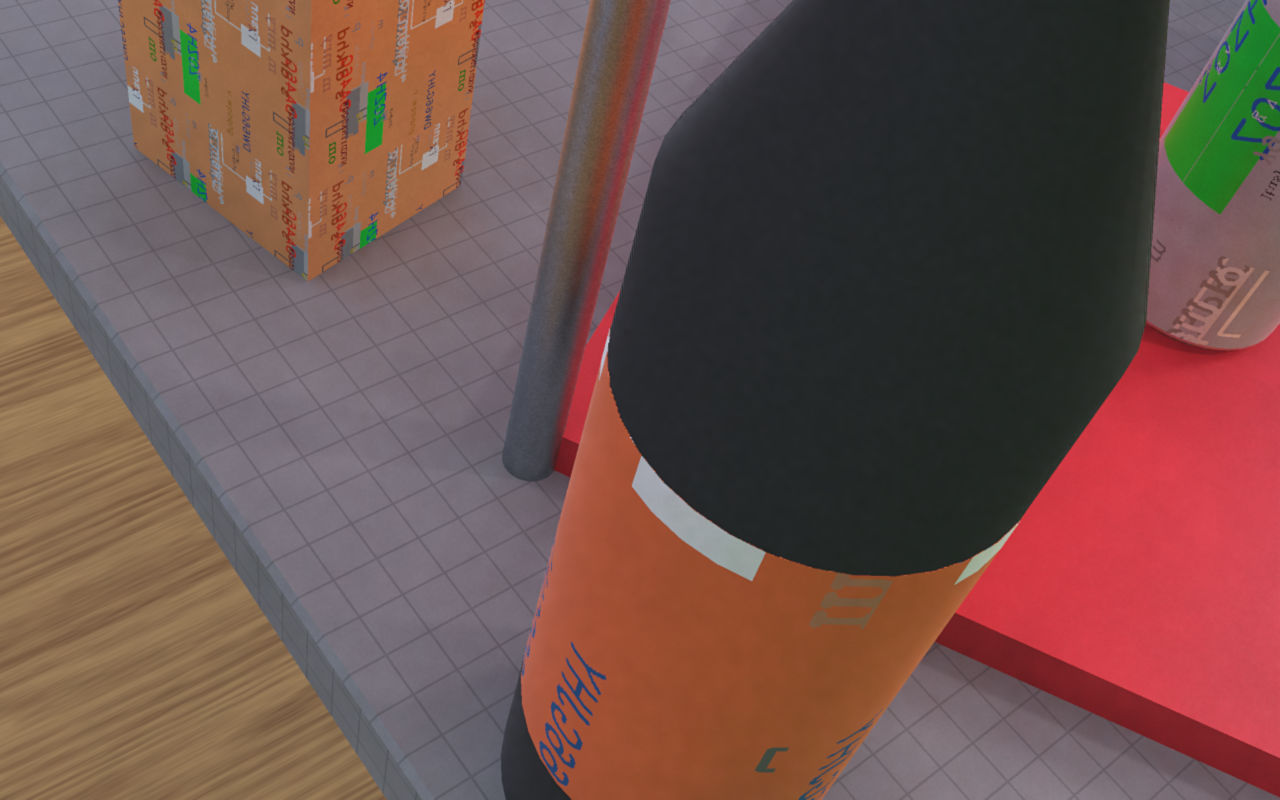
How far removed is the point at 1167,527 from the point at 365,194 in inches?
10.32

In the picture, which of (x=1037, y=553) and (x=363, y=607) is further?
(x=1037, y=553)

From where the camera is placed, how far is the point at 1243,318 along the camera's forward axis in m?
0.444

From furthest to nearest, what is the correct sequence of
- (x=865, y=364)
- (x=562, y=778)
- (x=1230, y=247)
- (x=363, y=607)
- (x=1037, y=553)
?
(x=1230, y=247), (x=1037, y=553), (x=363, y=607), (x=562, y=778), (x=865, y=364)

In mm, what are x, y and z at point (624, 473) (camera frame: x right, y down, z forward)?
(-2, 12, 218)

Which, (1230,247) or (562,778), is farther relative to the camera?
(1230,247)

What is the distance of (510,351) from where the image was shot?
420mm

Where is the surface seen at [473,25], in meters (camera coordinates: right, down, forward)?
(-0.050, -0.113, 0.411)

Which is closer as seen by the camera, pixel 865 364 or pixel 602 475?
pixel 865 364

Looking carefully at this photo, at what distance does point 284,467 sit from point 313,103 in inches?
3.94

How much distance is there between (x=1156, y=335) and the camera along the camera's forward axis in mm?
460

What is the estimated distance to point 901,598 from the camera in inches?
8.35

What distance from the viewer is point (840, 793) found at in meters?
0.347

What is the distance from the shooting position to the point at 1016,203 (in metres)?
0.164

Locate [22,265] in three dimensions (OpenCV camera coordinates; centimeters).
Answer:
(-60.7, -13.2, 133.7)

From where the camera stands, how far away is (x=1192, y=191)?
42.5 centimetres

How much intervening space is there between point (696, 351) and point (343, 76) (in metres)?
0.222

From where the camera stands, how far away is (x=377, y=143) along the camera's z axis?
0.407 m

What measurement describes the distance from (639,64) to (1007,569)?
18.7cm

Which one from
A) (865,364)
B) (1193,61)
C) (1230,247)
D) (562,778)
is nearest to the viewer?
(865,364)

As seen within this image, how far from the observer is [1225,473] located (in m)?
0.425

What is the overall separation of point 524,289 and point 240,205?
92 mm
